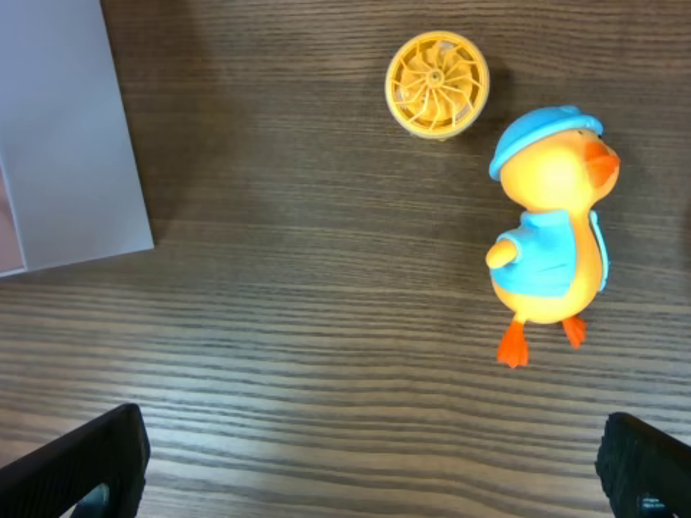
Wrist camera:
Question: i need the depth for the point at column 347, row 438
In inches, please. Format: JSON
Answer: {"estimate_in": 11.5}

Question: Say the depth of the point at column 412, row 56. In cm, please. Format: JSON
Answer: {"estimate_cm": 23.2}

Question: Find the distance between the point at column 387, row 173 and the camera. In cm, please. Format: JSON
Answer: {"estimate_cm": 26.4}

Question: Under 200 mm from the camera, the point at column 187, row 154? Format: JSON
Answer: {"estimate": false}

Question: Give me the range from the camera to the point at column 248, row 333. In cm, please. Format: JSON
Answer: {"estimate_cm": 29.8}

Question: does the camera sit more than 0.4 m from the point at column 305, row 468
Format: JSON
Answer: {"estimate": false}

